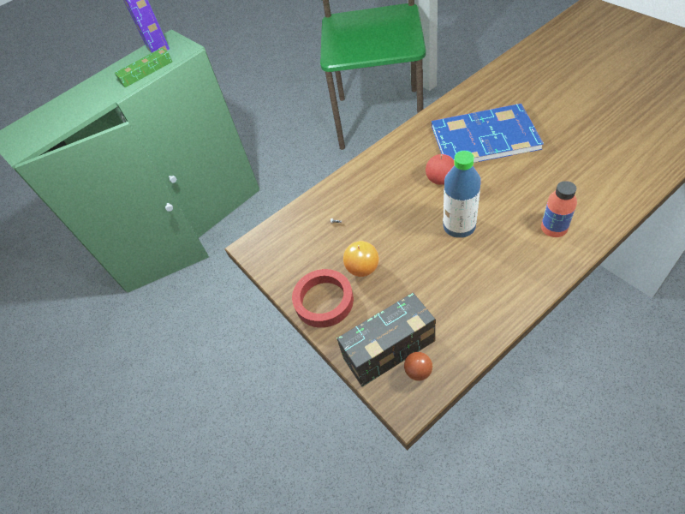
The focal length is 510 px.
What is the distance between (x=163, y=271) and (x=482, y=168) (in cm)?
153.9

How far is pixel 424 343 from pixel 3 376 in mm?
1901

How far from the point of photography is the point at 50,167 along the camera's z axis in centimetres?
159.7

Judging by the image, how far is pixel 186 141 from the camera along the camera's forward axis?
1.946 meters

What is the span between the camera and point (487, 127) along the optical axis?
41.76 inches

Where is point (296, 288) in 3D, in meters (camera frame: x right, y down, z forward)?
(-0.079, 0.054, 0.878)

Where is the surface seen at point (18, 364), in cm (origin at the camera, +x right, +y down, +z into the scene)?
(-127.9, 42.4, 200.0)

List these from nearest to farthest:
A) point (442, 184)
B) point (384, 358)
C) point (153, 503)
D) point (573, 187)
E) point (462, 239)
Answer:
point (384, 358) → point (573, 187) → point (462, 239) → point (442, 184) → point (153, 503)

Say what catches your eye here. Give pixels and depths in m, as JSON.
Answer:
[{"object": "book", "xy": [488, 134], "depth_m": 1.048}, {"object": "bottle", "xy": [559, 210], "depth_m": 0.838}, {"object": "box", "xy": [387, 338], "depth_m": 0.743}]

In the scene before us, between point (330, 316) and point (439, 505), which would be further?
point (439, 505)

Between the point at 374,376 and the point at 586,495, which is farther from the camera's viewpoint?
the point at 586,495

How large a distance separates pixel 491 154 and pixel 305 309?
1.620ft

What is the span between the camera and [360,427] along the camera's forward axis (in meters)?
1.665

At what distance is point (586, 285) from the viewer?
185.2cm

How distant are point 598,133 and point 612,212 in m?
0.212

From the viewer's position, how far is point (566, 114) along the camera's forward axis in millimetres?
1071

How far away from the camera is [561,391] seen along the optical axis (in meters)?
1.642

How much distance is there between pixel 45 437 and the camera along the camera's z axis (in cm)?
180.2
